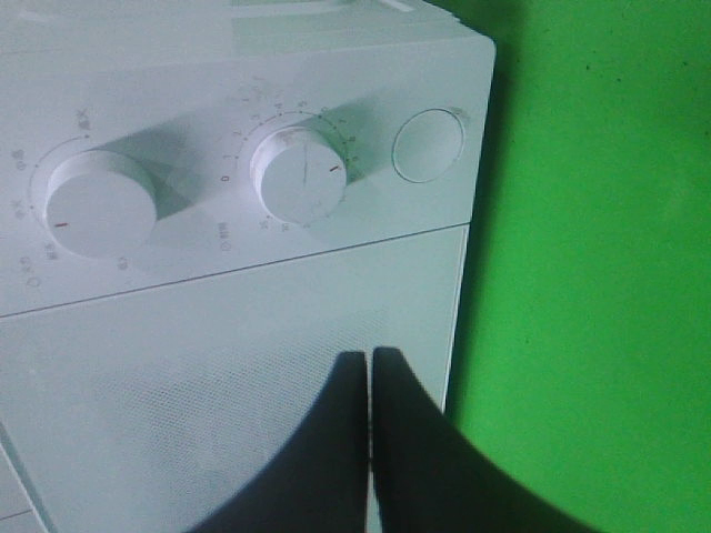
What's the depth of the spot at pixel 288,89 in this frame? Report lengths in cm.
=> Somewhere near 21 centimetres.
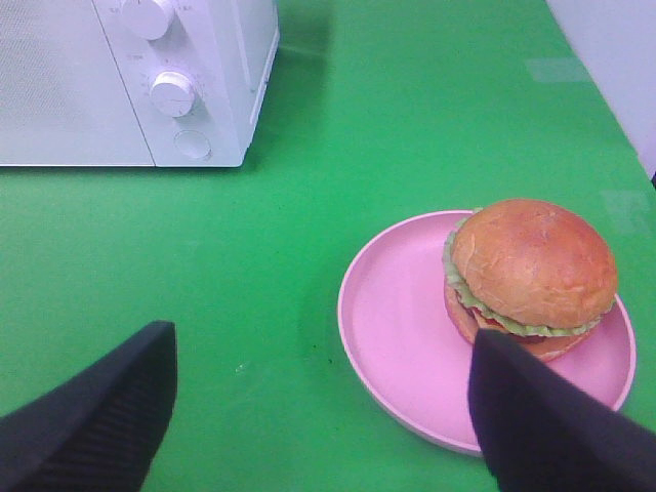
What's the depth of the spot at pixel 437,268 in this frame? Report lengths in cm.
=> Somewhere near 44 centimetres.
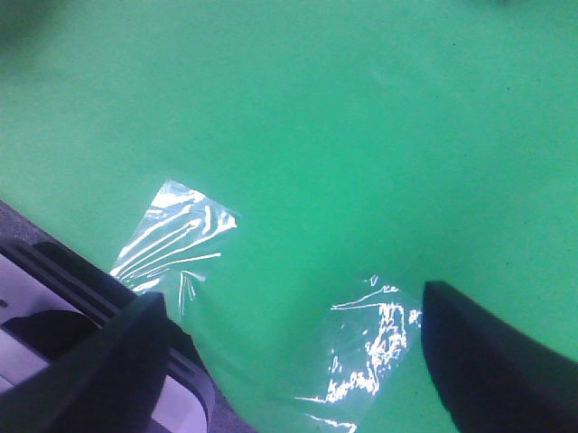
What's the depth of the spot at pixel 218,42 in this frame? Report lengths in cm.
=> Somewhere near 32 centimetres.
